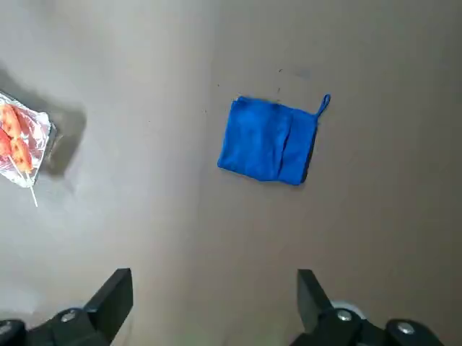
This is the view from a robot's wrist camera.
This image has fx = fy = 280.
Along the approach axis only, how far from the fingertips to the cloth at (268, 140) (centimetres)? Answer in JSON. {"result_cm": 39.6}
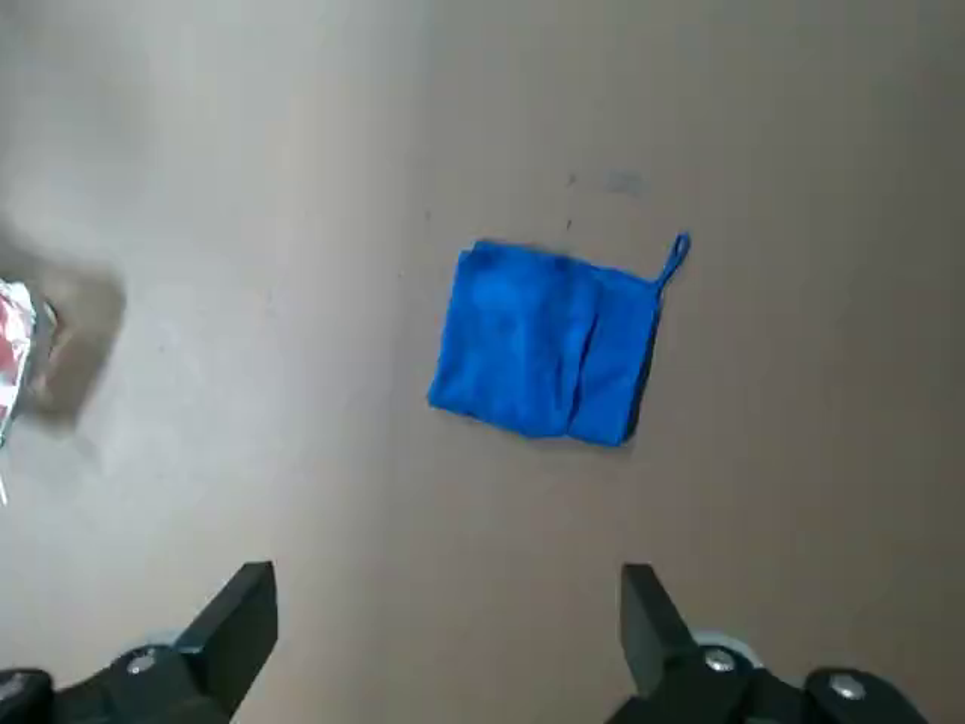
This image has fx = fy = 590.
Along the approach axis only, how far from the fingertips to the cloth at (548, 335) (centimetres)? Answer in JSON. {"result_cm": 33.2}
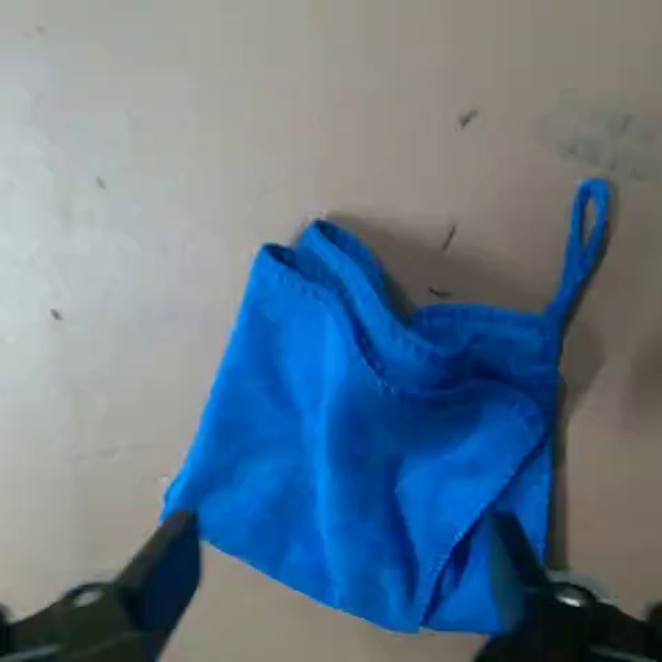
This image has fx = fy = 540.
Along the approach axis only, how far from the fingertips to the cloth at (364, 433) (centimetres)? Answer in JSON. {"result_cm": 3.4}
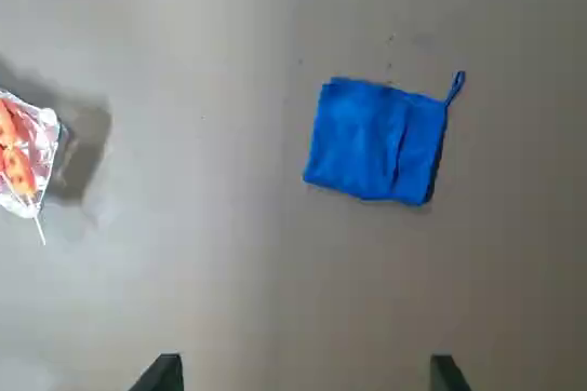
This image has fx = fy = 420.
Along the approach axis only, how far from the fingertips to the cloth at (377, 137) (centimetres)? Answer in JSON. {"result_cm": 41.6}
